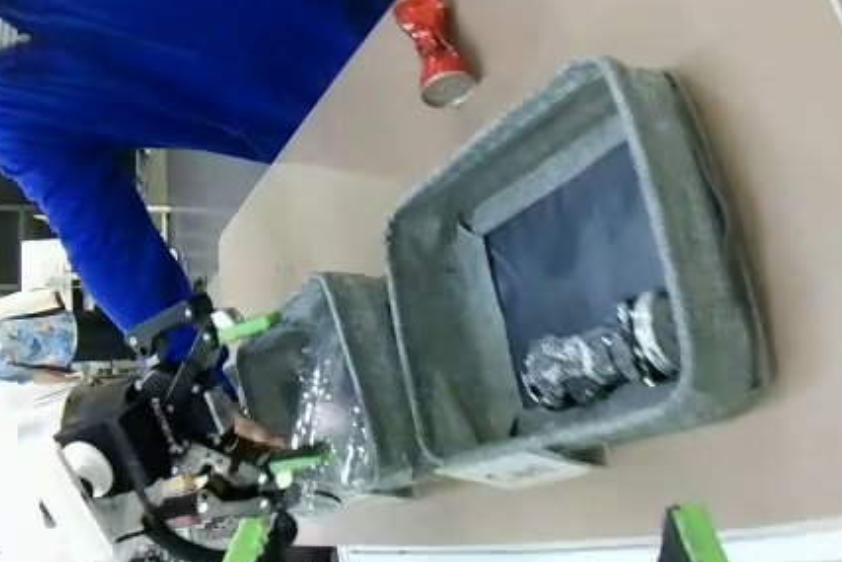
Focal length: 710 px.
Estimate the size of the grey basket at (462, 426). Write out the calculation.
Physical size ≈ 22.9 cm
Edge pixels: (520, 105), (604, 441)
Apparent size = sqrt((604 - 520)^2 + (441 - 105)^2) = 346 px
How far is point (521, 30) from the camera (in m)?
0.586
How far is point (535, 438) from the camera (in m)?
0.477
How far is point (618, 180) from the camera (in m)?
0.496
